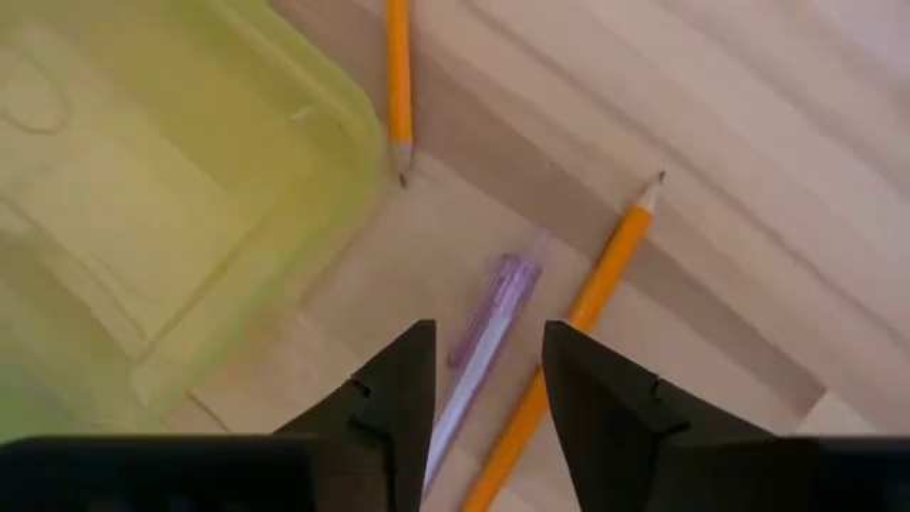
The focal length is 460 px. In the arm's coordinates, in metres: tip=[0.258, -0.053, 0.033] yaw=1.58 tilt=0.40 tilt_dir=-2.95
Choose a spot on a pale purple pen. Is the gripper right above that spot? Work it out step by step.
Pale purple pen: pixel (498, 312)
Spot straight below the gripper: (491, 313)
Error right in the image ~ 0.002 m
Error up in the image ~ 0.001 m
Image right, in the arm's axes = (cos(yaw), sin(yaw)) = (cos(1.58), sin(1.58)) = (-0.009, 1.000)
Image up, in the arm's axes = (-sin(yaw), cos(yaw)) = (-1.000, -0.009)
Move = error right * image right + error up * image up = 0.002 * (-0.009, 1.000) + 0.001 * (-1.000, -0.009) = (-0.001, 0.002) m
New position = tip + move = (0.258, -0.053) + (-0.001, 0.002) = (0.257, -0.051) m
Length of the move = sqrt((-0.001)**2 + 0.002**2) = 0.002 m
Lined up (within 0.02 m)? 0.002 < 0.02, so yes
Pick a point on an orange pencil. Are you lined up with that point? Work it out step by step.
Orange pencil: pixel (602, 283)
Spot straight below the gripper: (491, 313)
Error right in the image ~ 0.040 m
Error up in the image ~ 0.012 m
Image right, in the arm's axes = (cos(yaw), sin(yaw)) = (cos(1.58), sin(1.58)) = (-0.009, 1.000)
Image up, in the arm's axes = (-sin(yaw), cos(yaw)) = (-1.000, -0.009)
Move = error right * image right + error up * image up = 0.040 * (-0.009, 1.000) + 0.012 * (-1.000, -0.009) = (-0.012, 0.040) m
New position = tip + move = (0.258, -0.053) + (-0.012, 0.040) = (0.246, -0.013) m
Length of the move = sqrt((-0.012)**2 + 0.040**2) = 0.042 m
Lined up (within 0.02 m)? 0.042 >= 0.02, so no
